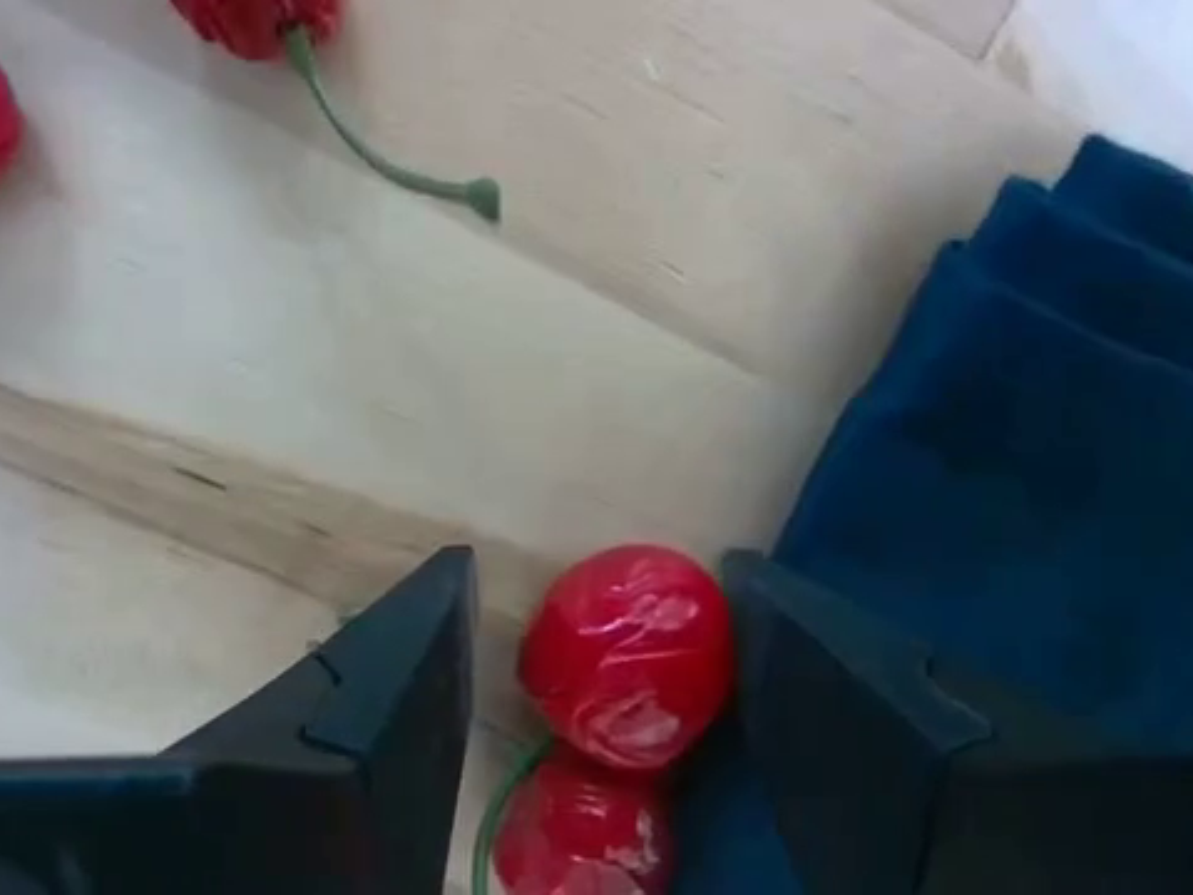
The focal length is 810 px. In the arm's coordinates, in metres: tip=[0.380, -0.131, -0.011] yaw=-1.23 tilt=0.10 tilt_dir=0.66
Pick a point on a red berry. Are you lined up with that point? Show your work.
Red berry: pixel (625, 652)
Going straight down, the gripper lands at: (619, 580)
Offset right in the picture ≈ 0.000 m
Offset up in the picture ≈ -0.002 m
Picture right, in the arm's axes = (cos(yaw), sin(yaw)) = (cos(-1.23), sin(-1.23)) = (0.334, -0.942)
Picture up, in the arm's axes = (-sin(yaw), cos(yaw)) = (0.942, 0.334)
Move = offset right × picture right + offset up × picture up = 0.000 × (0.334, -0.942) + (-0.002) × (0.942, 0.334) = (-0.002, -0.001) m
Target = tip + move = (0.380, -0.131) + (-0.002, -0.001) = (0.378, -0.132) m
Length of the move = √((-0.002)² + (-0.001)²) = 0.002 m
Lined up (within 0.02 m)? 0.002 < 0.02, so yes
